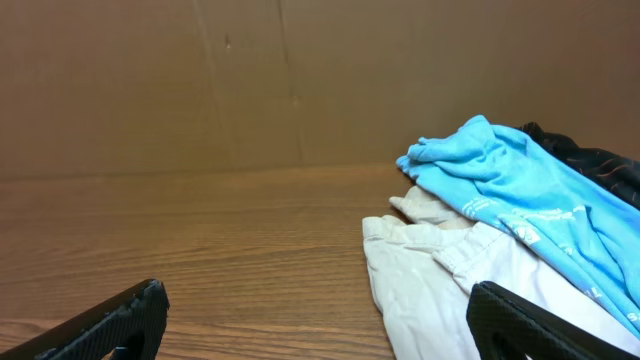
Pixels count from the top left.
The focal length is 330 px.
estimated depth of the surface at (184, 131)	64 cm
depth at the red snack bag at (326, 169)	can't see any red snack bag
